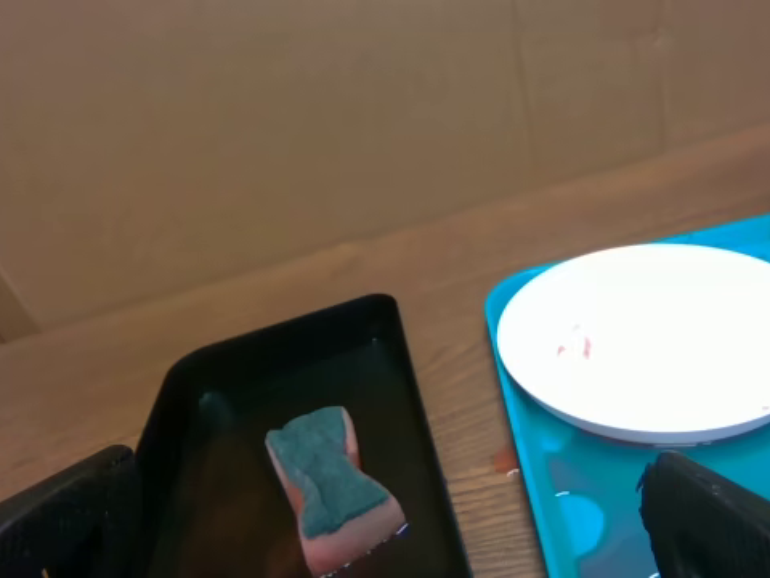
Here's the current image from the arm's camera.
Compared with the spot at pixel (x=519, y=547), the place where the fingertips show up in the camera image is higher.
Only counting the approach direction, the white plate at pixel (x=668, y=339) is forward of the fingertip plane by 8.4 inches.
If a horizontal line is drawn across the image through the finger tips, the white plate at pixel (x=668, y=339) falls above it.
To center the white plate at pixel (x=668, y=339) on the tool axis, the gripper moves 6.9 inches right and 4.0 inches down.
